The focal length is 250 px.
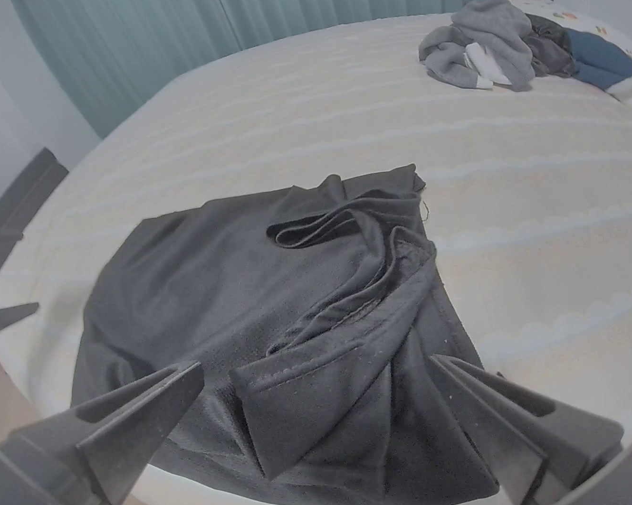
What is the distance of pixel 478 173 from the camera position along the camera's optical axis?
0.636 feet

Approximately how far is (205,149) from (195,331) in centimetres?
29.7

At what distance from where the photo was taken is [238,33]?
1.099 metres

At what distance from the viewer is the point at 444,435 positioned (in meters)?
0.091

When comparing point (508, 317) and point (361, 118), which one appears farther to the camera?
point (361, 118)

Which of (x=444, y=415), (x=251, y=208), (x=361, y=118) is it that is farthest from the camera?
(x=361, y=118)

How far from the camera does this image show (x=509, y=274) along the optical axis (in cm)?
14.1

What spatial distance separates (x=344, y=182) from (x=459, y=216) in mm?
99

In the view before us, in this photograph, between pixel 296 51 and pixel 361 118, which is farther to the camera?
pixel 296 51

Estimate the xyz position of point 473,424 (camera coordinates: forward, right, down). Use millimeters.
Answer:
(62, 50, 55)

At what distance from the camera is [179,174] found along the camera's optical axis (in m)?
0.319

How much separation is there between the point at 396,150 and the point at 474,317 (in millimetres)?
176

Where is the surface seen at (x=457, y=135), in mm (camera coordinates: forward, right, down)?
(227, 153, -124)

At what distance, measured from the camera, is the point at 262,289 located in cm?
15.8

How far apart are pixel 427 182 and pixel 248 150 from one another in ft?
0.736

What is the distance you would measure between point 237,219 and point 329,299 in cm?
12.1

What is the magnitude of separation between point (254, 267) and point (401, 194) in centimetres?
12.0

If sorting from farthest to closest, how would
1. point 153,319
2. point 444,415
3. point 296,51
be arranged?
point 296,51
point 153,319
point 444,415

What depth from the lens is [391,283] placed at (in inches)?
5.16

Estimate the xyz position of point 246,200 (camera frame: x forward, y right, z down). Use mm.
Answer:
(218, -64, -47)

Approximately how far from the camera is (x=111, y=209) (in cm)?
33.0

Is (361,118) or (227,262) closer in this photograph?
(227,262)

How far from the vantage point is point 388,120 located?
0.881 feet
